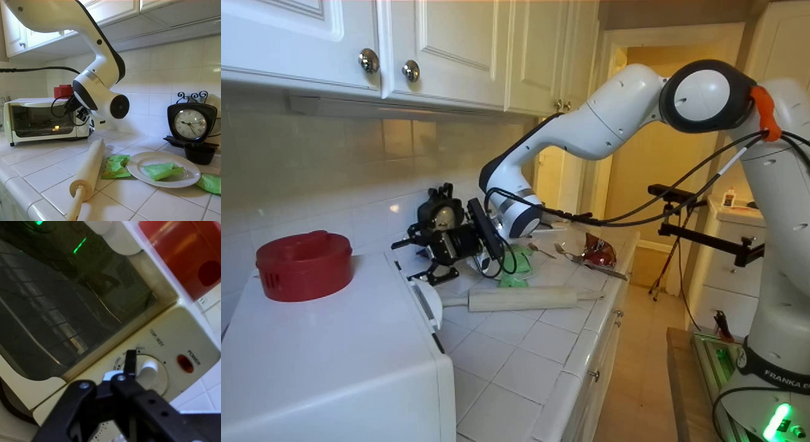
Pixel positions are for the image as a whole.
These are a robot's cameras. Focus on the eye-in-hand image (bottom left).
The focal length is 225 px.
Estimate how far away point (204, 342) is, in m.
0.170
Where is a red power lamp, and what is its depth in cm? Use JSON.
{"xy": [185, 363], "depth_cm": 17.4}
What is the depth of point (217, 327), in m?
0.494
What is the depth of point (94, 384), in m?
0.115
